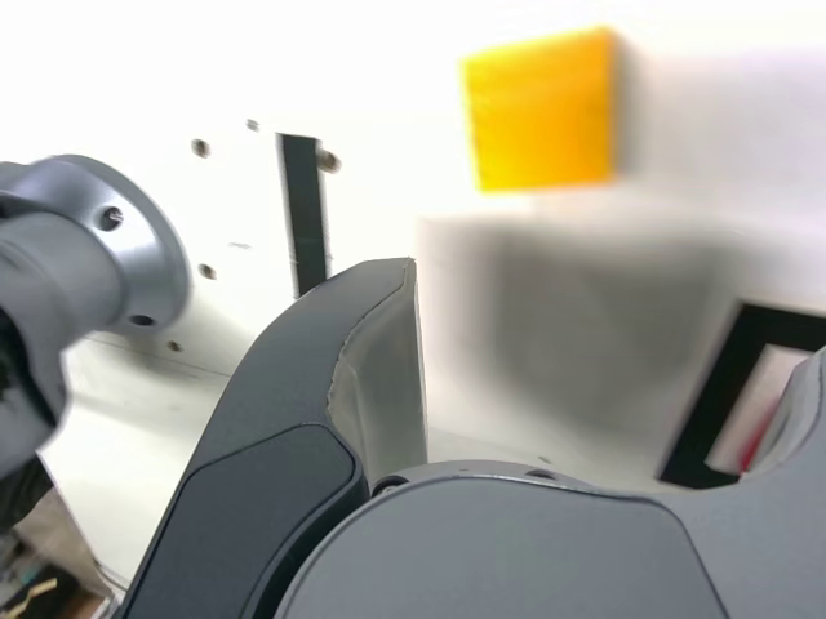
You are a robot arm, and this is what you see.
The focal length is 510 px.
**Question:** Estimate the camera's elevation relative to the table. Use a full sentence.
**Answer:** The camera is 19.2 cm above the table.

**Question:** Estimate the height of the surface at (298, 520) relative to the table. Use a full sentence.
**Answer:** The surface at (298, 520) is 16.0 cm above the table.

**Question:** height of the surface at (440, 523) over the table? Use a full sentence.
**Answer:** Relative to the table, the height of the surface at (440, 523) is 15.8 cm.

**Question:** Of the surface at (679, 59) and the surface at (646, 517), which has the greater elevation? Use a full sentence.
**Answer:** The one that's higher is the surface at (646, 517).

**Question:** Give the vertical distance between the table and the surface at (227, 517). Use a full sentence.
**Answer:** Measured up from the table, the surface at (227, 517) is at 16.1 cm.

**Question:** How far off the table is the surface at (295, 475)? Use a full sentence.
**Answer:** Relative to the table, the height of the surface at (295, 475) is 15.4 cm.

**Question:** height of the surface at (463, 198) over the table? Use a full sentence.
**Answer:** Relative to the table, the height of the surface at (463, 198) is 0.0 cm.

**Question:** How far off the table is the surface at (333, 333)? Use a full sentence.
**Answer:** Relative to the table, the height of the surface at (333, 333) is 12.5 cm.

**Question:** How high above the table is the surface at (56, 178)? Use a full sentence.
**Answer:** Relative to the table, the height of the surface at (56, 178) is 1.6 cm.

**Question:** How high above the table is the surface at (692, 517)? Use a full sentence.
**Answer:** Relative to the table, the height of the surface at (692, 517) is 15.0 cm.

